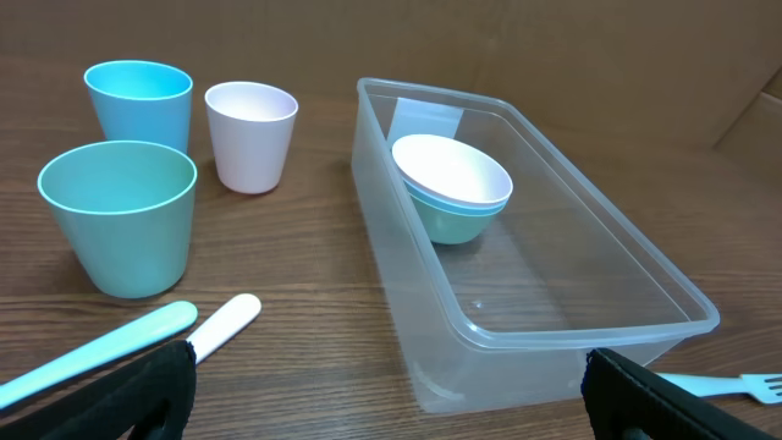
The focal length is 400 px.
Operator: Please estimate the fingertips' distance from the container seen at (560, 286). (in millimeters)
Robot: 309 mm
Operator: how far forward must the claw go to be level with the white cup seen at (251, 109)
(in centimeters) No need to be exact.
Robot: 31 cm
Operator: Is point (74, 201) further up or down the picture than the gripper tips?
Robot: up
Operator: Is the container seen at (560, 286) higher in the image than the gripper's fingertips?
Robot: yes
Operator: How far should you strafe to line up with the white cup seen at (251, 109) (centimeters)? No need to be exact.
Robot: left: 13 cm
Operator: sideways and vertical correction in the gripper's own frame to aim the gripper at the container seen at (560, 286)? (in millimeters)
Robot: right: 153 mm, then down: 141 mm
